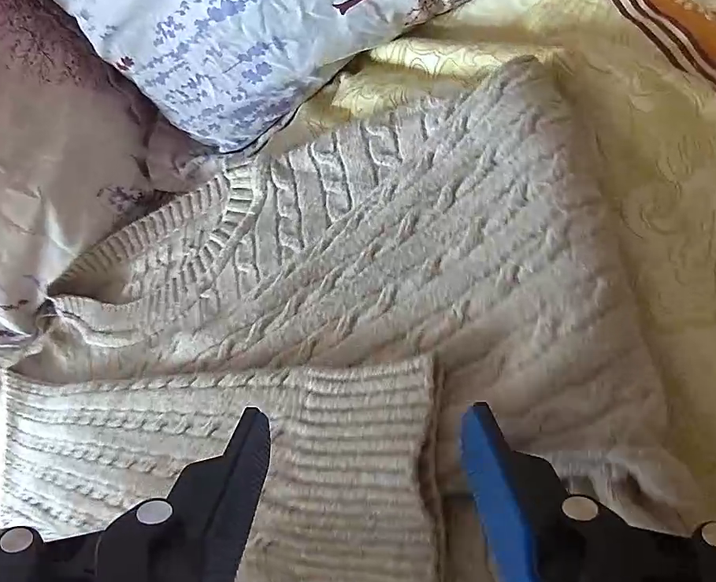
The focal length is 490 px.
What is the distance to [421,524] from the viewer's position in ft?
0.438

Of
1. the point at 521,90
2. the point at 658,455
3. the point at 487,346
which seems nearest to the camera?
the point at 658,455

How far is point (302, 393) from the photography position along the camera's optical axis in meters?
0.170

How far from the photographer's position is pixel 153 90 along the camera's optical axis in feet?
0.848

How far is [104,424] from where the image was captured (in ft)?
0.821

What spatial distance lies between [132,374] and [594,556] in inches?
10.51

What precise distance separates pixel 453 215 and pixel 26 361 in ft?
1.385

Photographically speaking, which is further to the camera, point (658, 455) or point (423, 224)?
point (423, 224)

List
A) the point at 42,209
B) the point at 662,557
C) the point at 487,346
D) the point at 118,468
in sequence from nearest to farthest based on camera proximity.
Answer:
the point at 662,557, the point at 487,346, the point at 118,468, the point at 42,209

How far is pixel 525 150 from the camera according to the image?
0.506ft

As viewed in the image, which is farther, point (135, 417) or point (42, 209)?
point (42, 209)

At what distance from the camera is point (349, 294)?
0.188 m

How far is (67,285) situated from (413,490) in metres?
0.313

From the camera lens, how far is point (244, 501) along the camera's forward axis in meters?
0.089

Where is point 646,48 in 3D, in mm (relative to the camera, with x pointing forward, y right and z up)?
(161, 122, 104)

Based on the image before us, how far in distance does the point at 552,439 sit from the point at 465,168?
0.102 m

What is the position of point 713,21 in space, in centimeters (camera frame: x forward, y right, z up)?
(14.4, 15.4, 11.8)

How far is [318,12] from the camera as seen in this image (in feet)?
0.697

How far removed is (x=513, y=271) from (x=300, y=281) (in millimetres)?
99

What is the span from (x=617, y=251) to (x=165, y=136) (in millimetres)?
312

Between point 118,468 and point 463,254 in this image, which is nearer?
point 463,254

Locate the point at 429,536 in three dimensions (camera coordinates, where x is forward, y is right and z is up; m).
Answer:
(0.131, 0.021, -0.073)

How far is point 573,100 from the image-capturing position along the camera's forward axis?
16.7 centimetres
